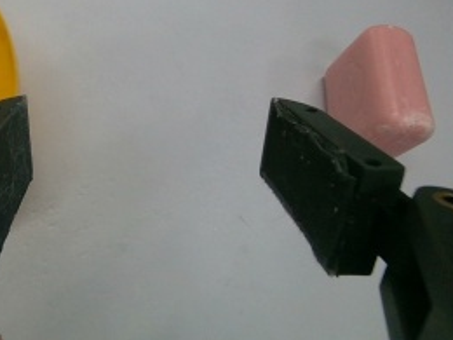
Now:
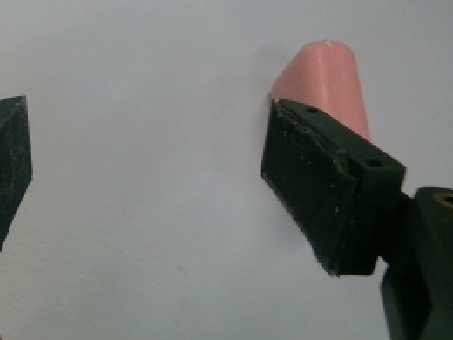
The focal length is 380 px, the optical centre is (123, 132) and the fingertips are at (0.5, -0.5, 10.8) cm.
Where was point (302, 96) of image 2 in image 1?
[360, 79]
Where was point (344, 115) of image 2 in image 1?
[403, 99]
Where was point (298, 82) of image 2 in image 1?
[357, 66]
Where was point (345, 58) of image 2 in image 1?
[405, 43]
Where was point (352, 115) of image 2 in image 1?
[414, 99]
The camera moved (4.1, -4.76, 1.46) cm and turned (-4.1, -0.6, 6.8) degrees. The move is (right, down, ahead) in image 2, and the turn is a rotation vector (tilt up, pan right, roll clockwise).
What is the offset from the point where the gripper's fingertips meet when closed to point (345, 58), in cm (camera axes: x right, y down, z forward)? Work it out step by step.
Same point in image 1: (405, 43)
Lens distortion: small
Corrected for the turn = (405, 43) rotated by (4.1, 0.6, -6.8) degrees = (403, -21)
Shift in y = -21 − 58 = -79 px
Pixels from centre = -21 − 132 = -153 px
Depth = (focal length × move down − pixels from centre × move ahead) / shift = (380 × (-4.76) − (-153) × 1.46) / (-79) = (-1808.8 − (-223.38)) / (-79) = -1585.42 / (-79) = 20.1 cm
Right of the camera ≈ 11.9 cm
Down from the camera ≈ -4.0 cm
Offset = (right, down, depth) − fingertips = (11.9, -4.0, 20.1) − (0.5, -0.5, 10.8) = (11.4, -3.5, 9.3) cm
Is that point where the fingertips would close? no
